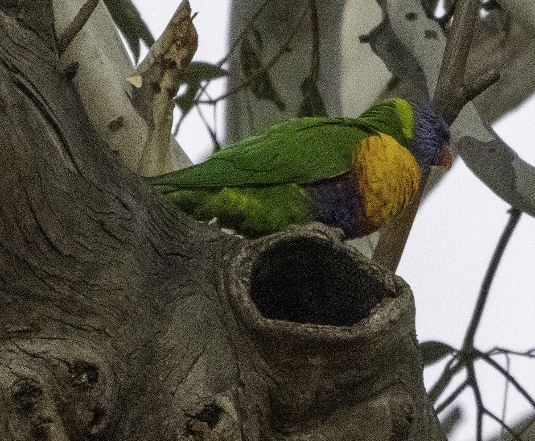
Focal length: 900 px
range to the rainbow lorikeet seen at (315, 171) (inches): 25.6
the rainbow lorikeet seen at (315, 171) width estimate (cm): 7.9
